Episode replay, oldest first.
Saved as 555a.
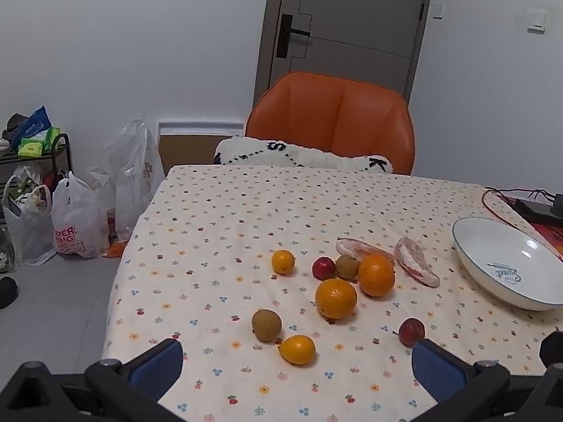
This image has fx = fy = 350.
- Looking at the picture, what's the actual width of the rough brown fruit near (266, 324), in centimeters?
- 2.5 centimetres
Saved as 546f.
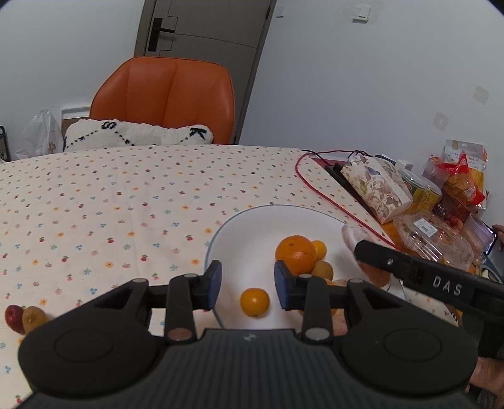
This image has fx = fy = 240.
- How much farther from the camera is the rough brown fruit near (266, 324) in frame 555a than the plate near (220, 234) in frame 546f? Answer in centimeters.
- 7.5 centimetres
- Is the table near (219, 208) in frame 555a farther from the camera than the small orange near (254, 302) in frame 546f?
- Yes
